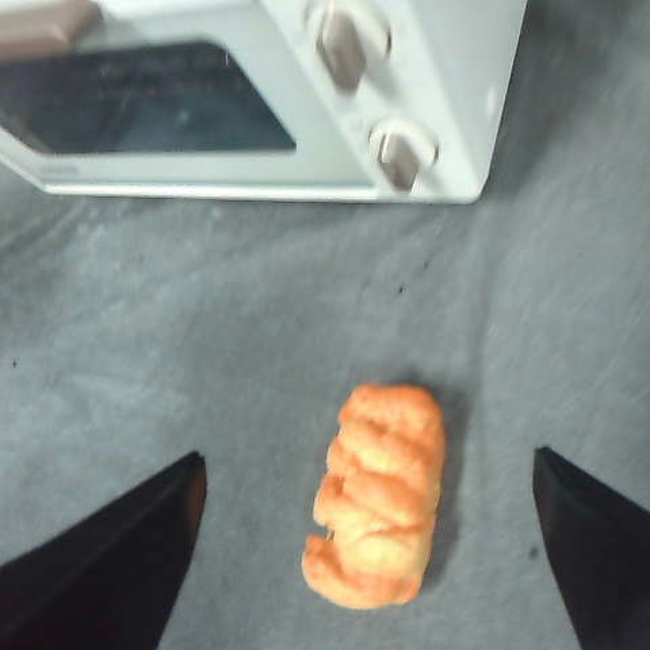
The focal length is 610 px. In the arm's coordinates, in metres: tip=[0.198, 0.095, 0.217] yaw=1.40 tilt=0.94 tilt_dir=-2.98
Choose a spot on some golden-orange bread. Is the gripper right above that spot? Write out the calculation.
Golden-orange bread: pixel (377, 497)
Going straight down, the gripper lands at: (542, 576)
Error right in the picture ≈ -0.062 m
Error up in the picture ≈ 0.031 m
Picture right, in the arm's axes = (cos(yaw), sin(yaw)) = (cos(1.40), sin(1.40)) = (0.170, 0.985)
Picture up, in the arm's axes = (-sin(yaw), cos(yaw)) = (-0.985, 0.170)
Move = error right · picture right + error up · picture up = -0.062 · (0.170, 0.985) + 0.031 · (-0.985, 0.170) = (-0.041, -0.056) m
Goal = tip + move = (0.198, 0.095) + (-0.041, -0.056) = (0.157, 0.039) m
Distance to move = √((-0.041)² + (-0.056)²) = 0.069 m
Lined up (within 0.02 m)? 0.069 ≥ 0.02, so no
